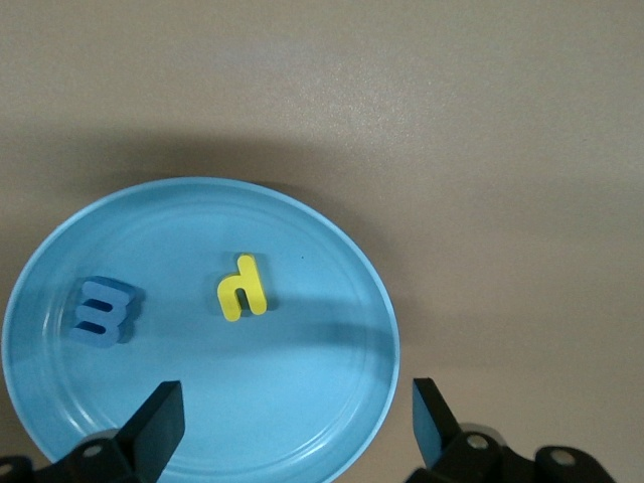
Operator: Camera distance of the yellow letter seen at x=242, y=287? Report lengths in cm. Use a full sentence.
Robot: The depth of the yellow letter seen at x=242, y=287 is 20.4 centimeters.
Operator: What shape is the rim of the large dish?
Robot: The rim of the dish is round.
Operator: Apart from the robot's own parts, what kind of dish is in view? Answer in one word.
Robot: Plate
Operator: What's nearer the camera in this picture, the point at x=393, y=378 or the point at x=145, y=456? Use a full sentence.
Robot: For the point at x=393, y=378 versus the point at x=145, y=456, closer to the camera is the point at x=145, y=456.
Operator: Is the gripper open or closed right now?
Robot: The gripper is open, with a wide gap between its two fingers.
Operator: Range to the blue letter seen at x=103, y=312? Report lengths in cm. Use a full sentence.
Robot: The blue letter seen at x=103, y=312 lies at roughly 19.9 centimeters from the camera.
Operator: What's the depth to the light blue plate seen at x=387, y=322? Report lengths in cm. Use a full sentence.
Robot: The picture puts the light blue plate seen at x=387, y=322 at a depth of 20.4 centimeters.
